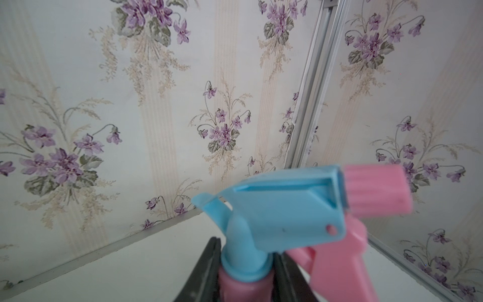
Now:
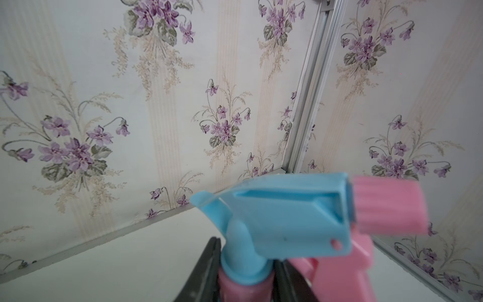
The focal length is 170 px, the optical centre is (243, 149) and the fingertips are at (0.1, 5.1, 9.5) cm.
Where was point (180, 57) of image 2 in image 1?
[174, 58]
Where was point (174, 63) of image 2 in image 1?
[169, 64]
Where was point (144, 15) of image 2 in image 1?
[134, 13]
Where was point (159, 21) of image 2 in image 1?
[151, 19]
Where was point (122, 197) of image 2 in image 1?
[115, 208]
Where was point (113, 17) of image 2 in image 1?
[99, 16]
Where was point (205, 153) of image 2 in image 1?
[204, 158]
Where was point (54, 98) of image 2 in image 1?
[36, 106]
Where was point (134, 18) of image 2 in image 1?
[123, 16]
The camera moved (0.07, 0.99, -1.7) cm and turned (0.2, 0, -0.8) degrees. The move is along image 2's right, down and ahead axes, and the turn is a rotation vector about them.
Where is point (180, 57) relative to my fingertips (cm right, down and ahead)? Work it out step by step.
In image 1: (174, 58)
Lens distortion: small
Corrected for the turn = (174, 58) rotated by (-0.2, 0, 0.8) degrees = (175, 58)
Parallax in x = 175 - 180 = -5 px, too small to triangulate
Estimated depth ≈ 25.0 cm
Right of the camera ≈ -9.3 cm
Down from the camera ≈ -12.7 cm
Offset = (right, down, depth) - fingertips = (-9.3, -12.7, 25.0) - (0.1, 5.1, 9.5) = (-9.4, -17.8, 15.5) cm
Between the fingers? no
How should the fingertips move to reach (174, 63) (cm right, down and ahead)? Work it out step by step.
In image 1: (169, 64)
Lens distortion: small
Corrected for the turn = (169, 64) rotated by (-0.2, 0, 0.8) degrees = (170, 64)
Parallax in x = 170 - 174 = -4 px, too small to triangulate
Estimated depth ≈ 24.8 cm
Right of the camera ≈ -10.0 cm
Down from the camera ≈ -11.8 cm
Offset = (right, down, depth) - fingertips = (-10.0, -11.8, 24.8) - (0.1, 5.1, 9.5) = (-10.1, -16.9, 15.3) cm
Between the fingers? no
